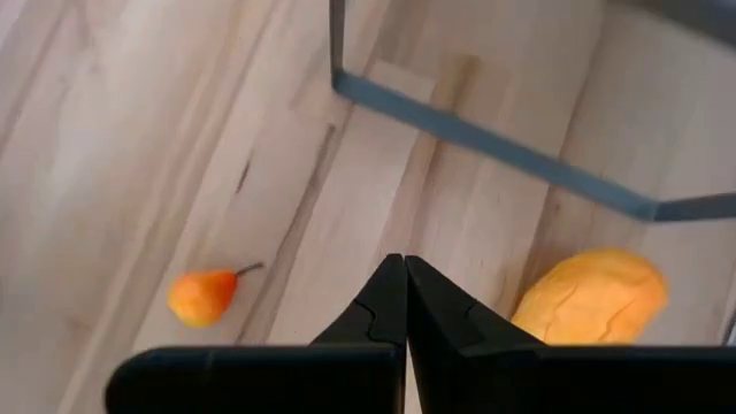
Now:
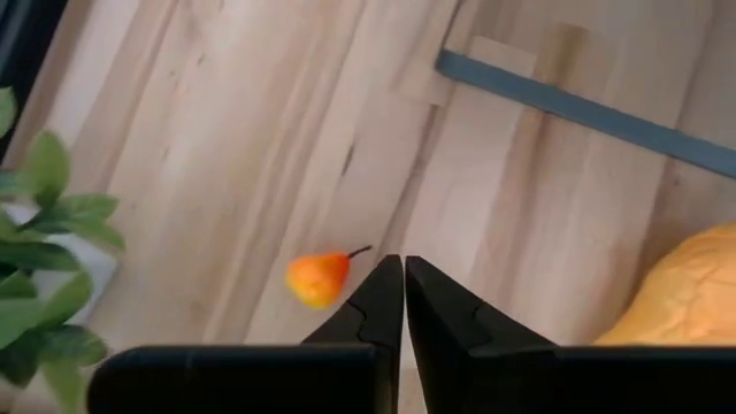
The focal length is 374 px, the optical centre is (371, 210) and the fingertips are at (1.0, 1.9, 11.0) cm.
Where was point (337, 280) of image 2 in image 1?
[225, 299]
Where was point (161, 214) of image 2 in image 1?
[43, 223]
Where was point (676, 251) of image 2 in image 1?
[551, 273]
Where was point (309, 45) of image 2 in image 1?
[210, 57]
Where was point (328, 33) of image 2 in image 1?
[230, 46]
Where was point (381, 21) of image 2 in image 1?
[284, 36]
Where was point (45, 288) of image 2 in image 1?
out of view
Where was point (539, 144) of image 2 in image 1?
[433, 167]
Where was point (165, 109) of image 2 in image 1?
[51, 115]
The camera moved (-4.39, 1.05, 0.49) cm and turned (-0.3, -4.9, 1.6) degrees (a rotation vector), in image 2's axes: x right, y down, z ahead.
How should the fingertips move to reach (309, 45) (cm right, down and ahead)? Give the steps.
Same point in image 1: (210, 57)
Lens distortion: small
With the camera's turn undone = (210, 57) rotated by (0.3, 4.9, -1.6) degrees = (242, 64)
Disparity in x = 242 − 309 = -67 px
Pixels from centre = 242 − 371 = -129 px
Depth = (focal length × move right − pixels from centre × move ahead) / disparity = (374 × (-4.39) − (-129) × 0.49) / (-67) = (-1641.86 − (-63.21)) / (-67) = -1578.65 / (-67) = 23.6 cm
Right of the camera = (x − centre x) × depth / focal length = (309 − 371) × 23.6 / 374 = -3.9 cm
Down from the camera = (y − centre y) × depth / focal length = (45 − 210) × 23.6 / 374 = -10.4 cm
From the fingertips = (right, down, depth) − fingertips = (-3.9, -10.4, 23.6) − (1.0, 1.9, 11.0) = (-4.9, -12.3, 12.6) cm
Between the fingers? no
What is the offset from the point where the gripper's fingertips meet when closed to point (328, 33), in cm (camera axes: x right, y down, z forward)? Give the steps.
Same point in image 1: (230, 46)
Lens distortion: small
With the camera's turn undone = (230, 46) rotated by (0.3, 4.9, -1.6) degrees = (261, 52)
Disparity in x = 261 − 328 = -67 px
Pixels from centre = 261 − 371 = -110 px
Depth = (focal length × move right − pixels from centre × move ahead) / disparity = (374 × (-4.39) − (-110) × 0.49) / (-67) = (-1641.86 − (-53.9)) / (-67) = -1587.96 / (-67) = 23.7 cm
Right of the camera = (x − centre x) × depth / focal length = (328 − 371) × 23.7 / 374 = -2.7 cm
Down from the camera = (y − centre y) × depth / focal length = (33 − 210) × 23.7 / 374 = -11.2 cm
From the fingertips = (right, down, depth) − fingertips = (-2.7, -11.2, 23.7) − (1.0, 1.9, 11.0) = (-3.7, -13.1, 12.7) cm
Between the fingers? no
